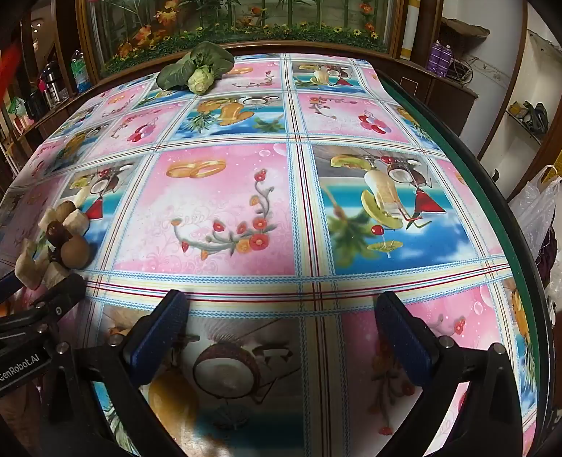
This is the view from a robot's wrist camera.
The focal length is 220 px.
Question: From where this photo was taken, how far away is the point at <296, 334>? Measure in centimeters.
Answer: 10.3cm.

Question: Camera-wise, the point at <357, 159> or the point at <430, 327>, which is closer?
Answer: The point at <430, 327>.

Question: Which is nearer to the camera, would you say: the point at <283, 382> or the point at <302, 172>?
Answer: The point at <283, 382>.

Question: Order the point at <252, 214> and the point at <392, 124> by distance to the camera: which is closest?
Answer: The point at <252, 214>.

Question: The point at <357, 159> and the point at <283, 382>: distance? Measure in centimeters.
Answer: 18.2cm.

